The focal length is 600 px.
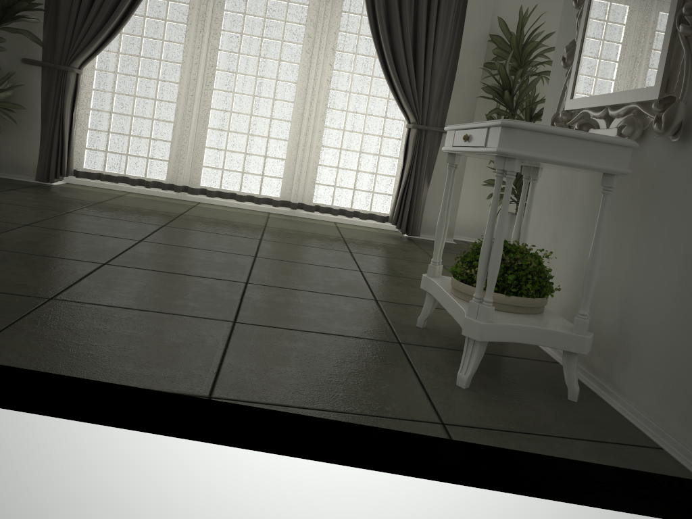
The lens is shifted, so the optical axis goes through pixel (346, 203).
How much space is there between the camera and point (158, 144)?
4893 mm

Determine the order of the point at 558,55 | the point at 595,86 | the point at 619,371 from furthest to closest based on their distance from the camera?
the point at 558,55 → the point at 595,86 → the point at 619,371

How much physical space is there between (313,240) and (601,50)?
242 cm

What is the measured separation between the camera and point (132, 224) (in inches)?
143

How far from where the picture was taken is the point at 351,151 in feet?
16.6

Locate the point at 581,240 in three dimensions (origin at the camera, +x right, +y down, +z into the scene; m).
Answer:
(0.88, 0.14, 2.22)

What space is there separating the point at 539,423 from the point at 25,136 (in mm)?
4622

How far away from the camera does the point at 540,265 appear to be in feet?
6.72

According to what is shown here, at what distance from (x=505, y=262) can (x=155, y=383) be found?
1.13m

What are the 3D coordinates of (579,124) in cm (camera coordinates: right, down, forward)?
(87, -29, 222)

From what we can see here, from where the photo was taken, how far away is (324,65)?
4.97 metres

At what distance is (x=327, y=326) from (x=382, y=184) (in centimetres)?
298

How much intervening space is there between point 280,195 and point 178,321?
3.03m

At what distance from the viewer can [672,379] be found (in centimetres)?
162

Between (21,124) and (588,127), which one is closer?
(588,127)

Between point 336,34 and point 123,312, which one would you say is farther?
point 336,34

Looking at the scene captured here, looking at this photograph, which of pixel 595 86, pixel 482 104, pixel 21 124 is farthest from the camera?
pixel 482 104

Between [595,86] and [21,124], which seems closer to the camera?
[595,86]

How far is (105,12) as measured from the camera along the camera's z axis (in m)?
4.51

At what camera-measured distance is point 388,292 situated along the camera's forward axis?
9.48 ft

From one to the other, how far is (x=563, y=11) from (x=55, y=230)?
2727mm

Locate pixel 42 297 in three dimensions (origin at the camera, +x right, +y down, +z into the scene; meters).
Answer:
(-1.02, 0.32, 2.00)

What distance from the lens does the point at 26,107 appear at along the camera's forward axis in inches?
189
